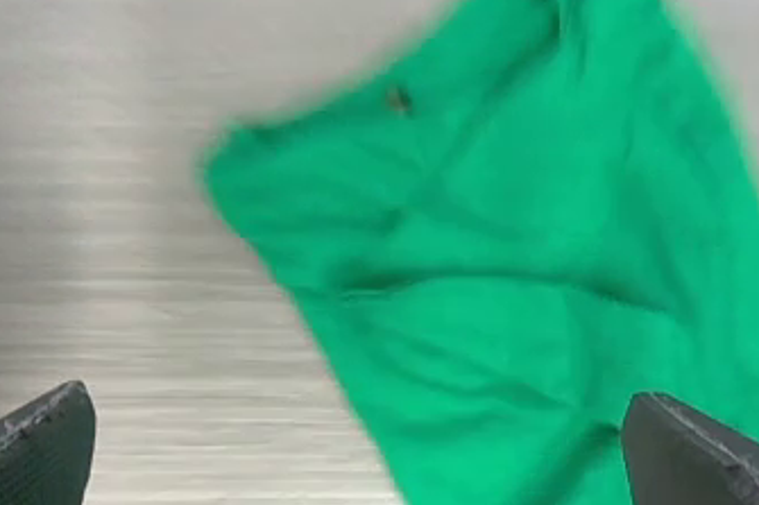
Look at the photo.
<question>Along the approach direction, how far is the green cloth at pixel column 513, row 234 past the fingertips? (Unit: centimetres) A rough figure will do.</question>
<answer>19 centimetres</answer>
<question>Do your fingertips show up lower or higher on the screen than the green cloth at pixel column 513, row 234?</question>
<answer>lower</answer>
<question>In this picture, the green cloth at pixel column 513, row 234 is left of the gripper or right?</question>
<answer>right</answer>
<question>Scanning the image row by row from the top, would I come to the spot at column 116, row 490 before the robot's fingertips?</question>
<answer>no</answer>
